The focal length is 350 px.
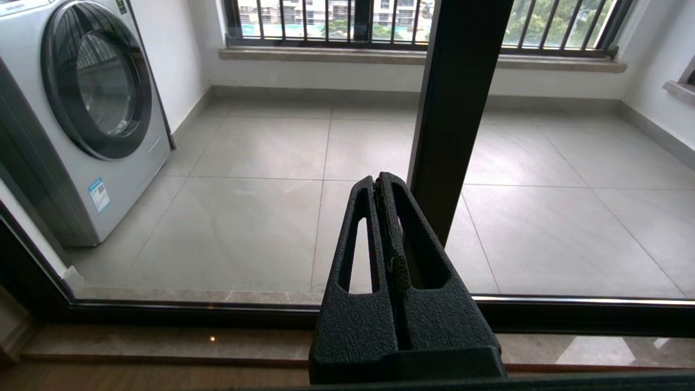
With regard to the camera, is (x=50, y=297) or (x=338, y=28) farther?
(x=338, y=28)

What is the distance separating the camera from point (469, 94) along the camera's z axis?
1.781 feet

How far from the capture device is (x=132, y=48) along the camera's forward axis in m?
1.15

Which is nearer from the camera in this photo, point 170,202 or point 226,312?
point 226,312

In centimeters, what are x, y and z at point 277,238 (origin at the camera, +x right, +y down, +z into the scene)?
(-25.0, 14.2, 119.1)

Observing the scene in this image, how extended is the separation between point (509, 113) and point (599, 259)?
93.9cm

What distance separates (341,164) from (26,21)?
1.03m

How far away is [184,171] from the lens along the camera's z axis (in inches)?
56.42

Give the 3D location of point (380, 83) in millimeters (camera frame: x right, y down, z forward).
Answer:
(174, -653, 2005)

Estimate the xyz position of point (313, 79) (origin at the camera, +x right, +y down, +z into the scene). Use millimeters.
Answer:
(-217, -680, 2009)

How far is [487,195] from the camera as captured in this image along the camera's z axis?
1.41 meters

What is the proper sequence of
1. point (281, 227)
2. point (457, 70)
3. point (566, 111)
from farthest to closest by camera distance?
point (566, 111), point (281, 227), point (457, 70)

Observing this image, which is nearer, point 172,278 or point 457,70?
point 457,70

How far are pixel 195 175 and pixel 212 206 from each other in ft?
0.70

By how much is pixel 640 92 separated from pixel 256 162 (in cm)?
215.0

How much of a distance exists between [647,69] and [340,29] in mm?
1733

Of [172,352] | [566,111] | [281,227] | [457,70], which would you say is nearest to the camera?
[457,70]

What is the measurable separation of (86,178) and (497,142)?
1.63m

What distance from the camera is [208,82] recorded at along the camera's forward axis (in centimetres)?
195.8

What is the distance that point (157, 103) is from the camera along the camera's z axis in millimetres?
1295

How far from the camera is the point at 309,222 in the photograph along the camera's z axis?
1251 mm

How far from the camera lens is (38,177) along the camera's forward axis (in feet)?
3.04

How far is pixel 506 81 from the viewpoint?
6.492 ft
